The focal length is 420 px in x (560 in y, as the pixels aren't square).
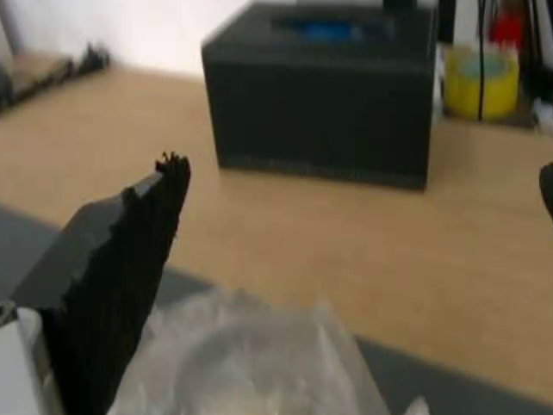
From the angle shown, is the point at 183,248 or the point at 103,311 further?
the point at 183,248

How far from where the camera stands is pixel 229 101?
38.8 centimetres

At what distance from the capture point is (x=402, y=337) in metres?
0.254

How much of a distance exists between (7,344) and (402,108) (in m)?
0.305

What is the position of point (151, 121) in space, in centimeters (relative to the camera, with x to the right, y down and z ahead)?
(-13.8, -7.3, 48.8)

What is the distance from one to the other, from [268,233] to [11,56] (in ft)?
2.139

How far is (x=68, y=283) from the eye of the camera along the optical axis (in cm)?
8.2

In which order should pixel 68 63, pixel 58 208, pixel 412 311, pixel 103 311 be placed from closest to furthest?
pixel 103 311 → pixel 412 311 → pixel 58 208 → pixel 68 63

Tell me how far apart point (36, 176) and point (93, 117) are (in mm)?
98

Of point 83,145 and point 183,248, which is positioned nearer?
point 183,248

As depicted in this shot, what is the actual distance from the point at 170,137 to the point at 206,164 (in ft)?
0.227

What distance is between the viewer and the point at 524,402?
21.5 centimetres

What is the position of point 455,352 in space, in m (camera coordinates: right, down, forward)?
(0.106, 0.065, 0.242)

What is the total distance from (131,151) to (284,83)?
0.183m

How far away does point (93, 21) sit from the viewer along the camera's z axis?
0.668 metres

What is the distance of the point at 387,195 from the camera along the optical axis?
345mm

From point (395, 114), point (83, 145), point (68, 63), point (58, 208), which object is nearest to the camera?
point (395, 114)

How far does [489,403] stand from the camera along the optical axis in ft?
0.715

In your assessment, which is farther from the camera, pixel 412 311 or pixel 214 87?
pixel 214 87

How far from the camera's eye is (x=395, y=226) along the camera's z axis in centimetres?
32.0

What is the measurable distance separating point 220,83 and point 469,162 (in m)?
0.230

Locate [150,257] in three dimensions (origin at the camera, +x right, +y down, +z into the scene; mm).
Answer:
(-30, 9, 108)

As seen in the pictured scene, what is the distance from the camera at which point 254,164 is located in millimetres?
395
